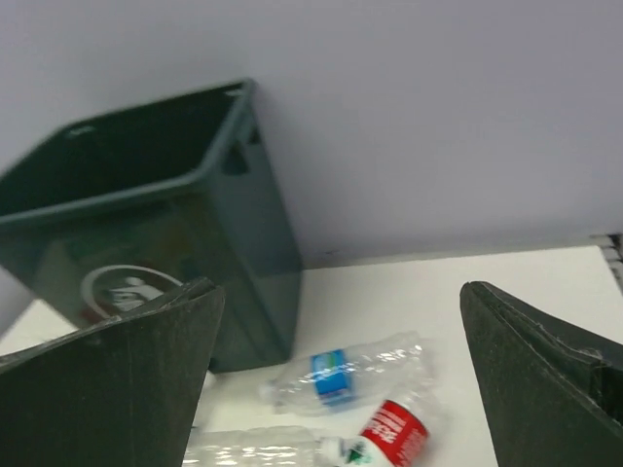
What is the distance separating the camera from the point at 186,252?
1.526 feet

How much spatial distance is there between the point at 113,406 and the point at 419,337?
0.51 meters

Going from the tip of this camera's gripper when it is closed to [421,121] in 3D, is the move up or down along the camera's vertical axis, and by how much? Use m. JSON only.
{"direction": "up", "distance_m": 0.177}

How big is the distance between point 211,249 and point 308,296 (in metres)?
0.28

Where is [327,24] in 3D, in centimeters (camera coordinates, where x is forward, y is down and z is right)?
(52.5, -26.3, 2.1)

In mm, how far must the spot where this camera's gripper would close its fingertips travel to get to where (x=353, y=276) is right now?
575

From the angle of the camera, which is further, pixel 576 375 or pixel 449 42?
pixel 449 42

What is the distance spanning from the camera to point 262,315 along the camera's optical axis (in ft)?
1.79

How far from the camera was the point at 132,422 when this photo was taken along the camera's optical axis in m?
0.09

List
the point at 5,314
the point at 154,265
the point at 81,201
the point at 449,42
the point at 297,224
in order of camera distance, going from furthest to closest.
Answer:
the point at 5,314 → the point at 297,224 → the point at 449,42 → the point at 154,265 → the point at 81,201

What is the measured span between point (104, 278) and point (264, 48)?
0.35 metres

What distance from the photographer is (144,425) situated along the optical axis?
9.7 centimetres

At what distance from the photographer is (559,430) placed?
77 millimetres

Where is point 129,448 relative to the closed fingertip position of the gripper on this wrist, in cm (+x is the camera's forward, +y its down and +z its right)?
(-5.8, 2.7, -4.8)

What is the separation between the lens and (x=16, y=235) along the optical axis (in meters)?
0.46

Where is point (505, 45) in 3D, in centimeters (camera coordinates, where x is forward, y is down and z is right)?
(49.6, -23.3, 24.1)

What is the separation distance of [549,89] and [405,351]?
0.39 meters

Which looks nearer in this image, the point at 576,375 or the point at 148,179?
the point at 576,375

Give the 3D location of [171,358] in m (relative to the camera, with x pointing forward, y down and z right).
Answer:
(0.111, 0.032, -0.035)

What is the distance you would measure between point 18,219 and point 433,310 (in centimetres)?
51.9

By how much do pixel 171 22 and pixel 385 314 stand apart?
0.51m

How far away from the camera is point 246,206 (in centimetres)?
51.2

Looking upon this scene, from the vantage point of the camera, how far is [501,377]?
106 mm

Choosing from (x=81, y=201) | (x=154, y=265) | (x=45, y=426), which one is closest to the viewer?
(x=45, y=426)

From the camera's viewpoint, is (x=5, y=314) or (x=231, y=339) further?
(x=5, y=314)

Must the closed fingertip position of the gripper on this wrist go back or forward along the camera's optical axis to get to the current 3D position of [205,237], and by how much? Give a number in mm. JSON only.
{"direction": "forward", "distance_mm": 302}

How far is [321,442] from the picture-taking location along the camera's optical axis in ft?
1.57
